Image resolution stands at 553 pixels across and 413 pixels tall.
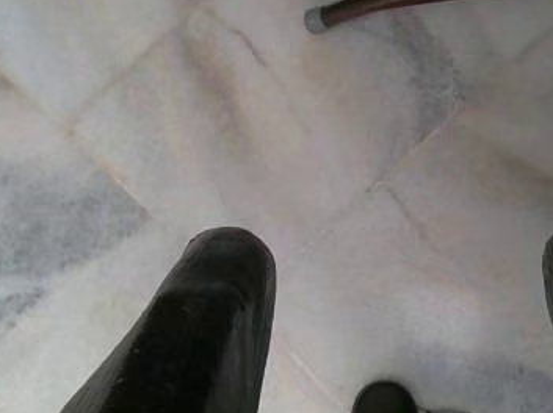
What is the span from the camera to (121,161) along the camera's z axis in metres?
0.706

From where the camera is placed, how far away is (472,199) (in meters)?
0.651

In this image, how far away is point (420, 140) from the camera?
2.191ft

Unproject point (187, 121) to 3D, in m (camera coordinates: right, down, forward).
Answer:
(-0.092, -0.090, 0.703)

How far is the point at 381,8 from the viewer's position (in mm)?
620

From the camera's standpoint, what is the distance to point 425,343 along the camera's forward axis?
636 millimetres

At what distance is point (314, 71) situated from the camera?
0.694 metres

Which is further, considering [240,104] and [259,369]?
[240,104]

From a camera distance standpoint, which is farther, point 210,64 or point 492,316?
point 210,64

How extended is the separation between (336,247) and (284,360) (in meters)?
0.127

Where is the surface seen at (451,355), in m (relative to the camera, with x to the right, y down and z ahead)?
(0.179, 0.154, 0.630)

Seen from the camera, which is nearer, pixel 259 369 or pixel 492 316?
pixel 259 369

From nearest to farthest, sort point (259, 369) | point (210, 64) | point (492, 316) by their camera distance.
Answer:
point (259, 369)
point (492, 316)
point (210, 64)

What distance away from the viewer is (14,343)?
0.694 metres

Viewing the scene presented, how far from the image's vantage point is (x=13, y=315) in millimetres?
698

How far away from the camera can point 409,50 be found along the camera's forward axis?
68.4cm

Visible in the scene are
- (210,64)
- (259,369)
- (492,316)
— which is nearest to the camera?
(259,369)

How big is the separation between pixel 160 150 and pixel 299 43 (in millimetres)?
189

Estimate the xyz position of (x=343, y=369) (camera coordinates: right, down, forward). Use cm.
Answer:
(6.9, 16.7, 64.3)

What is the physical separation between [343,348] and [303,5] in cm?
37.2

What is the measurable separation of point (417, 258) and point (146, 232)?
0.932ft

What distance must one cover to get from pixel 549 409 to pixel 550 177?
24.1 cm
